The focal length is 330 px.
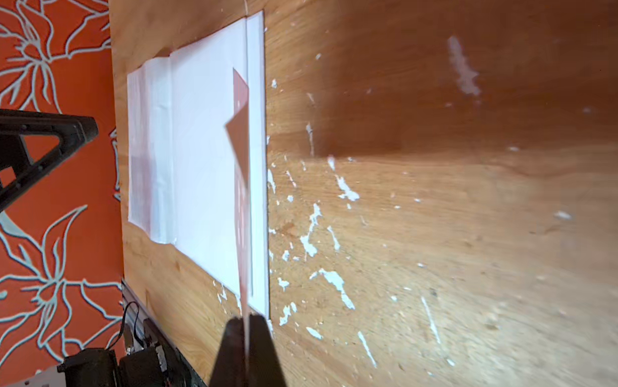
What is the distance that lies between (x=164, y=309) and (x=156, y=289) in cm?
4.3

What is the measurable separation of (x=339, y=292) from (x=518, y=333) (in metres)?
0.097

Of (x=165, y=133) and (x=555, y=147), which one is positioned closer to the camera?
(x=555, y=147)

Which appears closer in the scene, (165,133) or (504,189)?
(504,189)

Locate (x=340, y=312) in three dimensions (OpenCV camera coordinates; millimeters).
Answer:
(17, 70, 236)

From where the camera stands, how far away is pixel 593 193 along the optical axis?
0.138 meters

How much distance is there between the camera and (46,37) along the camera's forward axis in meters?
0.601

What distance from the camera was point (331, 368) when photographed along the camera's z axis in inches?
9.77

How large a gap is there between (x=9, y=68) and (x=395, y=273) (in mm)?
800

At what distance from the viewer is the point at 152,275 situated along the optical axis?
0.550 meters

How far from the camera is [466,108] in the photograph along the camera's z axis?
0.161 meters

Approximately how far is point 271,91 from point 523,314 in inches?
7.57

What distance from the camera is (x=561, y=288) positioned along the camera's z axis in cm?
14.9

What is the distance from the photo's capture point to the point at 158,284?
53.0 cm

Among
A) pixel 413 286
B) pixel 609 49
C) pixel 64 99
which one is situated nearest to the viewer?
pixel 609 49

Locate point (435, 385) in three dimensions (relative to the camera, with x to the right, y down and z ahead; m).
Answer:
(0.059, 0.087, 0.194)

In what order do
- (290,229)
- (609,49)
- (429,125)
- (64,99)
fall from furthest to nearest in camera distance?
(64,99) > (290,229) > (429,125) > (609,49)

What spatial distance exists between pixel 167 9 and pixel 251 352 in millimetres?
441

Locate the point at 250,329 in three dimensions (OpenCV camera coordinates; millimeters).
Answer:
(-21, 42, 116)

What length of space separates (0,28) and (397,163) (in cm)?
81.6

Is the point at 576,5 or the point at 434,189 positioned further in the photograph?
the point at 434,189

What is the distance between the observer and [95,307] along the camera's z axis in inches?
28.60

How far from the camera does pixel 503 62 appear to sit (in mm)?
148
